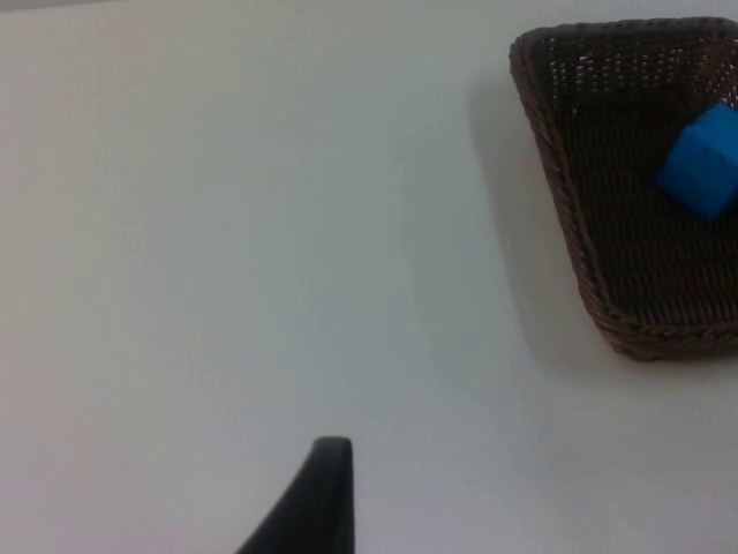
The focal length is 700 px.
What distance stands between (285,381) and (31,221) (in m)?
0.232

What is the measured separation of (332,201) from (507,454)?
0.229m

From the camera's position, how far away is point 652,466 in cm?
41.1

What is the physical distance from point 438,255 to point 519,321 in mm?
75

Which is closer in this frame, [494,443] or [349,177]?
[494,443]

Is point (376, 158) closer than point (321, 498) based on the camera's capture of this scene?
No

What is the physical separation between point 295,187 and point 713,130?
0.296m

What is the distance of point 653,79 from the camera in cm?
57.2

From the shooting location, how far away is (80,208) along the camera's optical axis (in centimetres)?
52.3

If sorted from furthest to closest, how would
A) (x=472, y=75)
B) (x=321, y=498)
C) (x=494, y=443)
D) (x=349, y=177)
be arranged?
(x=472, y=75) → (x=349, y=177) → (x=494, y=443) → (x=321, y=498)

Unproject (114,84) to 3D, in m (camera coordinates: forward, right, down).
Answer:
(0.610, -0.221, -0.175)

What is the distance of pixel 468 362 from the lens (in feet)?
1.474

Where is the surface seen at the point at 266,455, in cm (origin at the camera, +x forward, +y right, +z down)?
(41.0, -6.2, 9.5)

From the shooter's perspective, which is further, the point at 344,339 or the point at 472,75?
the point at 472,75

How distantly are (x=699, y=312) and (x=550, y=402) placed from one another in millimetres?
120

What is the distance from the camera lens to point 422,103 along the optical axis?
0.603 meters

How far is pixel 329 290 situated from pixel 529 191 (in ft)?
0.584

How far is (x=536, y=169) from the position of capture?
0.556 metres

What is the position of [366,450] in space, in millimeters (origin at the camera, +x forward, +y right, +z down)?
(413, -4, 94)

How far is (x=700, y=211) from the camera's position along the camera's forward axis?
1.659ft

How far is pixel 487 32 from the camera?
0.666 m

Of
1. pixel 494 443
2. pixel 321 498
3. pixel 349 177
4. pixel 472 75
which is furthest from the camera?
pixel 472 75

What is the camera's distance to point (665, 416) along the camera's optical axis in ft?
1.412
